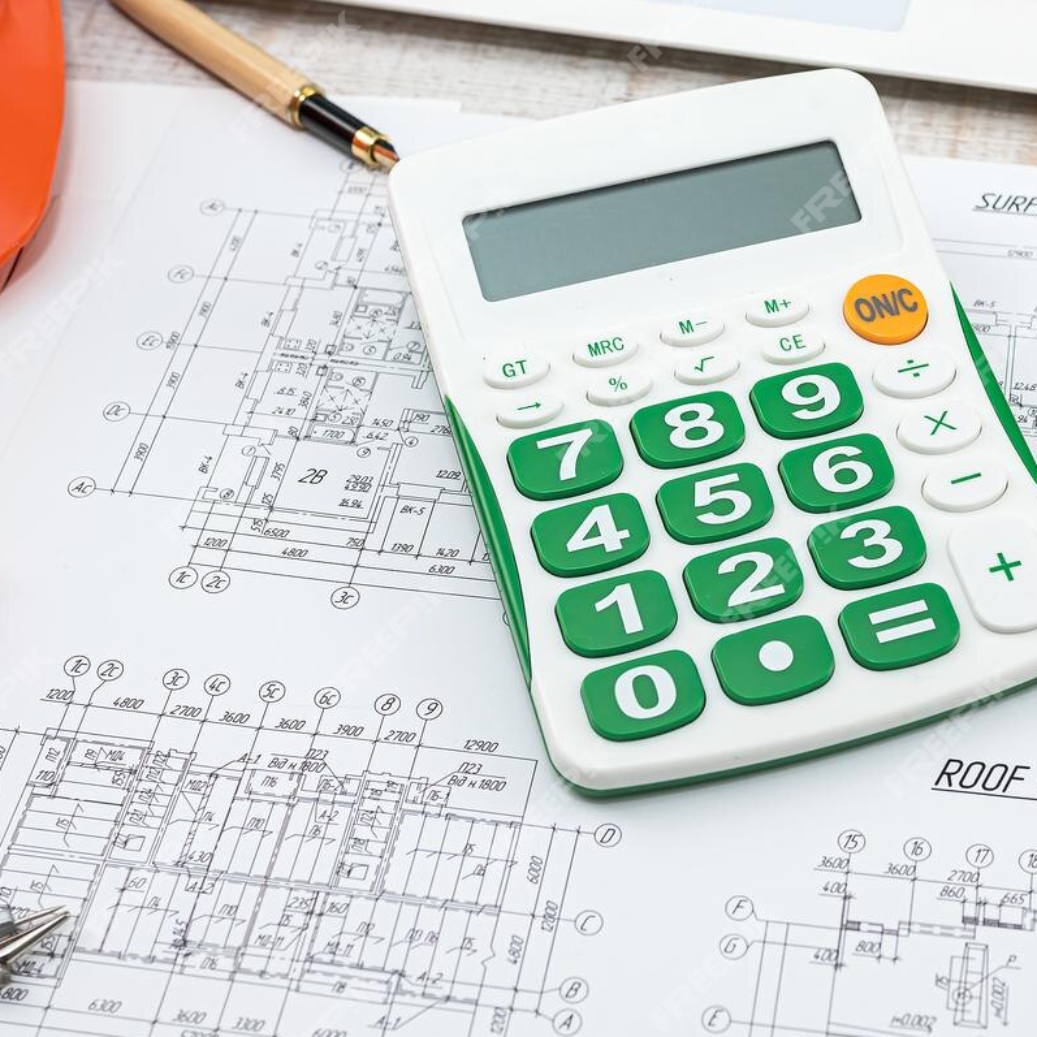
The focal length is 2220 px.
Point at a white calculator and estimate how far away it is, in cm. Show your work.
Pixel: (730, 433)
Endpoints: (553, 121), (897, 725)
Apparent size = sqrt((897 - 553)**2 + (725 - 121)**2) = 695 px
Real size ~ 15.3 cm
Distance = focal length * real size / apparent size = 2220 * 15.3 / 695 = 48.9 cm
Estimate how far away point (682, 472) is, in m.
0.484
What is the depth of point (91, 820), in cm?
46.5
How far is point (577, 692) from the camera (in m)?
0.456
